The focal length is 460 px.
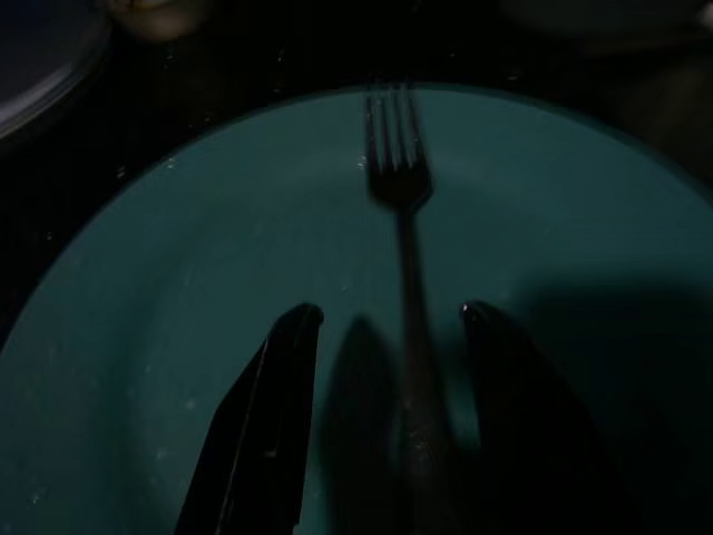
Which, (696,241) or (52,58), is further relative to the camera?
(52,58)

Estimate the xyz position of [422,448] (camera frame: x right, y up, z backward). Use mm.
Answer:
(15, -45, -107)

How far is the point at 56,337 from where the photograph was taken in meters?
0.131

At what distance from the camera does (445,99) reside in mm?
164

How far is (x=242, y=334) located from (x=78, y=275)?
5.5 centimetres

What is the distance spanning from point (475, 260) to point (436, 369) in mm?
37

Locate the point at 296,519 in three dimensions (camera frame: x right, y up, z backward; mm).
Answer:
(-10, -45, -78)

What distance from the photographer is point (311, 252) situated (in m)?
0.151

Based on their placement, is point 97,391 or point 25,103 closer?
point 97,391

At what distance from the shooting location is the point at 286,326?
9.4 cm

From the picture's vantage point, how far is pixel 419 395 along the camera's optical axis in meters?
0.115

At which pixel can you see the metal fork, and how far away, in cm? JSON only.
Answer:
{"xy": [399, 190], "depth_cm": 15.4}

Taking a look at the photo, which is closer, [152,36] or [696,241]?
[696,241]

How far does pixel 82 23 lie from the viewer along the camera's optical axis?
0.840 ft

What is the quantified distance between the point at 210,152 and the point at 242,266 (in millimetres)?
44

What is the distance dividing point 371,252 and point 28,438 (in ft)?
0.343

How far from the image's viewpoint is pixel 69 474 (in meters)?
0.113

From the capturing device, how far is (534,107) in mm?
159
